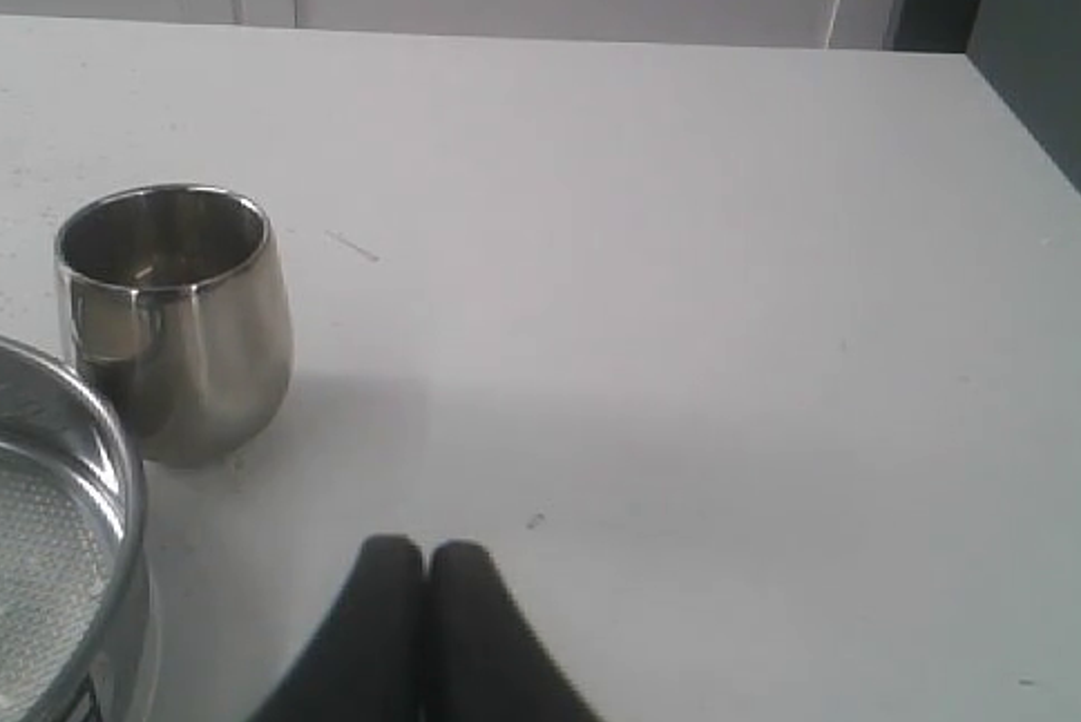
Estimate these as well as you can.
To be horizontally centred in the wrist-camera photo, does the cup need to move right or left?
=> right
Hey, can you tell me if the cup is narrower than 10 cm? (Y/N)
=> Y
